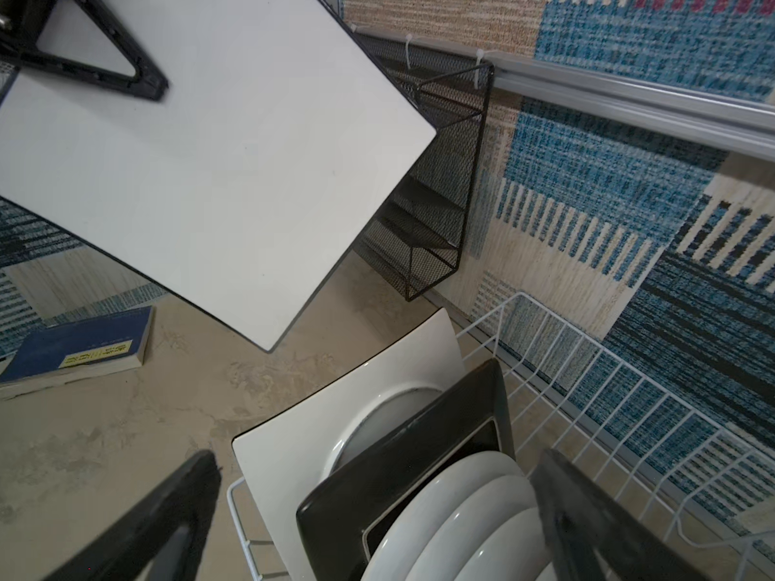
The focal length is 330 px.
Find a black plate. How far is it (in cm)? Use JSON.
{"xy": [348, 513], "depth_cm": 21.3}
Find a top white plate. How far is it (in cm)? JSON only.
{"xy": [225, 186], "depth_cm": 24.1}
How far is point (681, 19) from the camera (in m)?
0.287
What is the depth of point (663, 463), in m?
0.440
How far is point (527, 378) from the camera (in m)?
0.540
